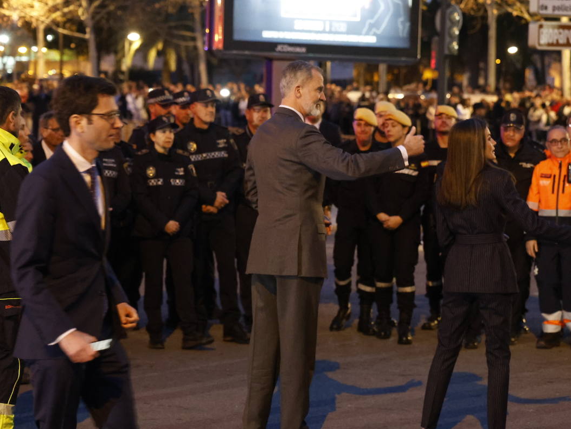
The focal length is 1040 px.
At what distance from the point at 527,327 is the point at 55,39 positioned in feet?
218

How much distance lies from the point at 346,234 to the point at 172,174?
1773 millimetres

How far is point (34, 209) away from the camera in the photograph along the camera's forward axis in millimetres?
4249

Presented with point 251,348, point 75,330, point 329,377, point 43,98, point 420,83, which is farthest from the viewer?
point 420,83

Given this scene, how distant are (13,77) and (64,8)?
12744 mm

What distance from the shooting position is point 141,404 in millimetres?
7397

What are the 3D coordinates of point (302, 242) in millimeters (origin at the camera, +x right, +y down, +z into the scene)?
(99, 159, 5939)

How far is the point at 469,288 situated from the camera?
615 cm

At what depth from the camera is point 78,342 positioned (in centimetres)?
419

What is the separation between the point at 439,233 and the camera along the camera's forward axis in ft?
21.2

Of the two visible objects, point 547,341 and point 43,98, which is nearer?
point 547,341

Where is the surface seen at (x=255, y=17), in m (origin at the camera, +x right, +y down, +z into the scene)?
(-0.38, -2.46, 13.05)

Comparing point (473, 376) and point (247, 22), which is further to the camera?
point (247, 22)

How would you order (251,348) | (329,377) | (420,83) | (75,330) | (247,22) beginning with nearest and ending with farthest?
(75,330)
(251,348)
(329,377)
(247,22)
(420,83)

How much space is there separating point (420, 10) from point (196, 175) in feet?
19.1

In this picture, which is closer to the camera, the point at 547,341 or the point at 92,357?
the point at 92,357

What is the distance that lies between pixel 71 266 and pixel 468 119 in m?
2.85

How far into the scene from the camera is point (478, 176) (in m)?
6.12

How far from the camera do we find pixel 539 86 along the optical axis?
2350 inches

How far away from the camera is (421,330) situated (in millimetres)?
10002

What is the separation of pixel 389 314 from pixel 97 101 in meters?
5.76

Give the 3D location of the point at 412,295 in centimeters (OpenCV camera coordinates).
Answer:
(116, 74, 953)

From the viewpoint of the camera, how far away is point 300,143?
19.1 ft
